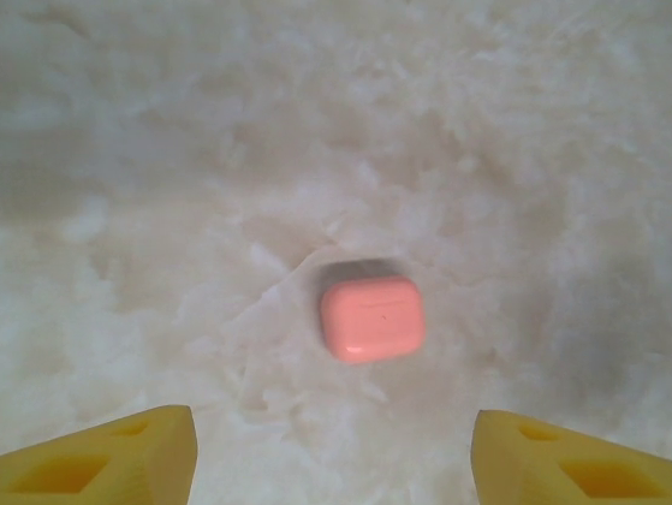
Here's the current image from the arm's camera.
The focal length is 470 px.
camera range to the spot at pixel (355, 463) (centimetres): 25
the closed square case at (372, 318) observed depth (centimetres): 25
nearer the camera, the spot at pixel (51, 140) or the spot at pixel (311, 84): spot at pixel (51, 140)
